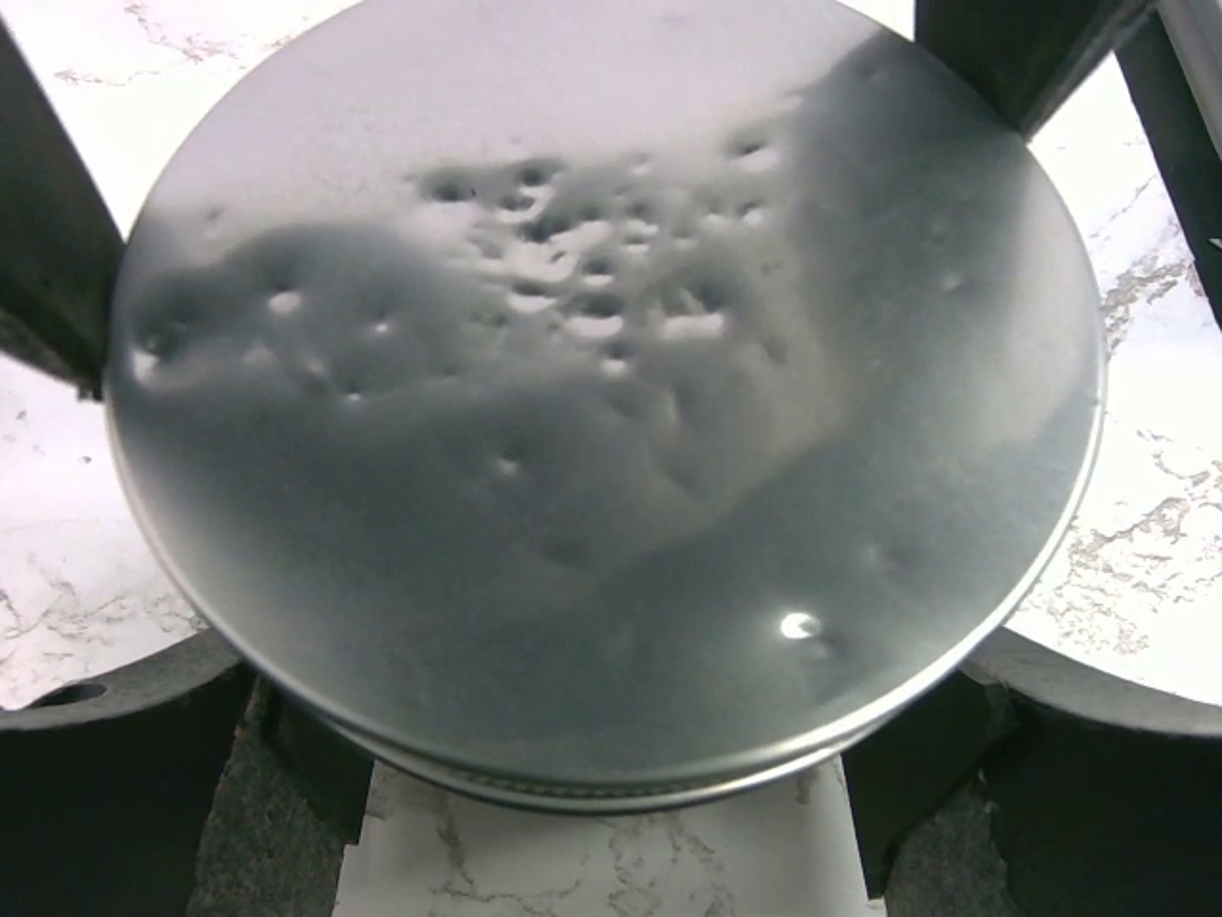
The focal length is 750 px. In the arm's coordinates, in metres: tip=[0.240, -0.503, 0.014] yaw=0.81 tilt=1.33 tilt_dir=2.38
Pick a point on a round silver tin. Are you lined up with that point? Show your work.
Round silver tin: at (602, 383)
Spot straight below the gripper: (613, 554)
Gap right in the picture ≈ 0.002 m
Gap up in the picture ≈ -0.015 m (measured parallel to the ground, though from here the point appears above the landing spot)
Picture right, in the arm's axes = (cos(yaw), sin(yaw)) = (cos(0.81), sin(0.81)) = (0.689, 0.724)
Picture up, in the arm's axes = (-sin(yaw), cos(yaw)) = (-0.724, 0.689)
Move = gap right × picture right + gap up × picture up = 0.002 × (0.689, 0.724) + (-0.015) × (-0.724, 0.689) = (0.012, -0.009) m
Goal = tip + move = (0.240, -0.503) + (0.012, -0.009) = (0.252, -0.512) m
Distance to move = √(0.012² + (-0.009)²) = 0.015 m
Lined up (within 0.02 m)? 0.015 < 0.02, so yes
